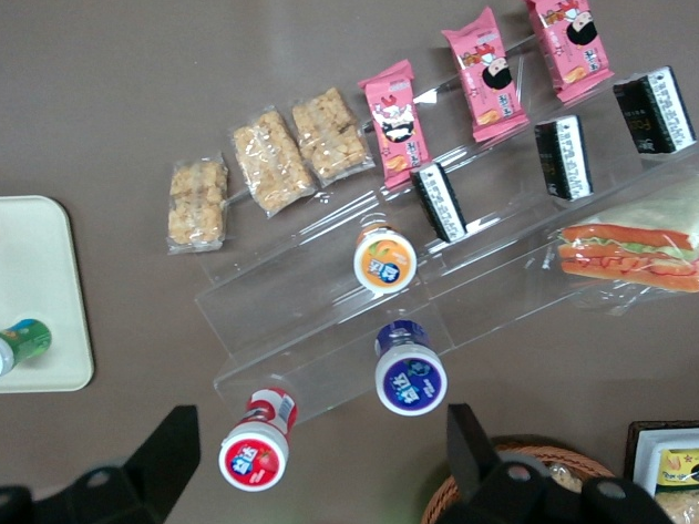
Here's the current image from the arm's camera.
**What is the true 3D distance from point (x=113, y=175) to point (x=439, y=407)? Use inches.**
I'd say 21 inches.

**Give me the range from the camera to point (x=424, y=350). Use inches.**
I'd estimate 13 inches.

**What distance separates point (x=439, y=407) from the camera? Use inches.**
That's 23 inches.

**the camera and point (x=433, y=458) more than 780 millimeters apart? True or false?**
False

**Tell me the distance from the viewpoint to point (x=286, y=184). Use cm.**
Approximately 48 centimeters.

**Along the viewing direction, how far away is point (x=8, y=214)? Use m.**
Roughly 0.55 meters from the viewpoint.

